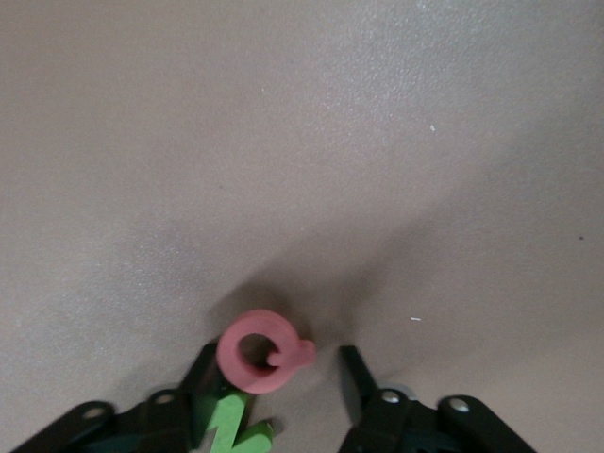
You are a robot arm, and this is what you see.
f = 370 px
<question>Checking: how far is the red letter located at column 260, row 351 from my camera right now? Use a full sentence.</question>
<answer>The depth of the red letter located at column 260, row 351 is 15.5 cm.</answer>
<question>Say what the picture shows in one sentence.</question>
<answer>Two black gripper fingers reach in over a plain greyish-beige surface, with a pink letter Q and a green letter-like piece near the left finger.</answer>
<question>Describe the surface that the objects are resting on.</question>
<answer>A plain, smooth greyish-beige surface</answer>
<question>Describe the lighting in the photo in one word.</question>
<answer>Dim</answer>
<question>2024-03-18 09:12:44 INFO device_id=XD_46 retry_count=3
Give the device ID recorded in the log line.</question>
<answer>XD_46</answer>
<question>How far is the surface at column 510, row 263 from me, looking through this camera? Use a full sentence.</question>
<answer>Looking through the camera, the surface at column 510, row 263 is about 14.5 cm away.</answer>
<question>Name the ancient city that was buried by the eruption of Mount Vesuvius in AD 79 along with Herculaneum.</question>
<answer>Pompeii</answer>
<question>Work out how far the green letter located at column 231, row 427 is from the camera's viewpoint. Use a full sentence.</question>
<answer>By my estimate, the green letter located at column 231, row 427 is 15.0 cm from the camera.</answer>
